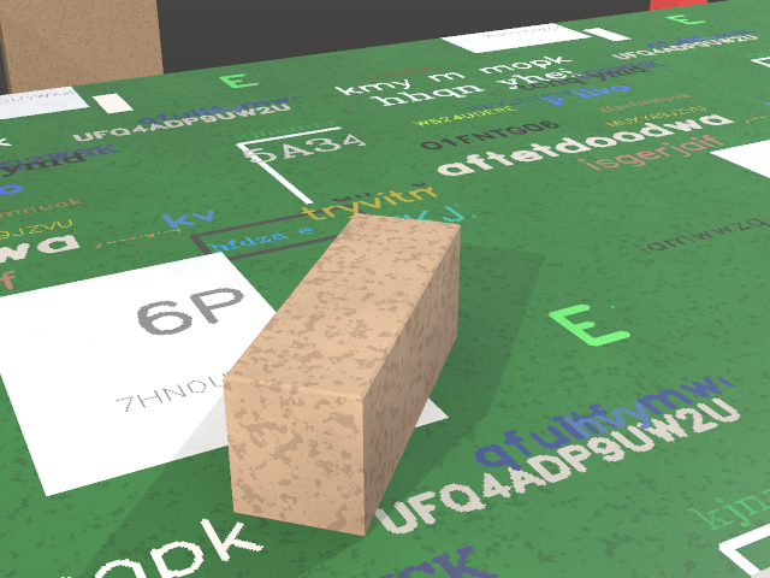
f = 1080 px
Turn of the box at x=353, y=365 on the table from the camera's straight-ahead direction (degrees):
16°
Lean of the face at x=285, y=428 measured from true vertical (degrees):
0°
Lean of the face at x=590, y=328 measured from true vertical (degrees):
90°
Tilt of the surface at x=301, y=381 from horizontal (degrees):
2°
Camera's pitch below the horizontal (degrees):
27°
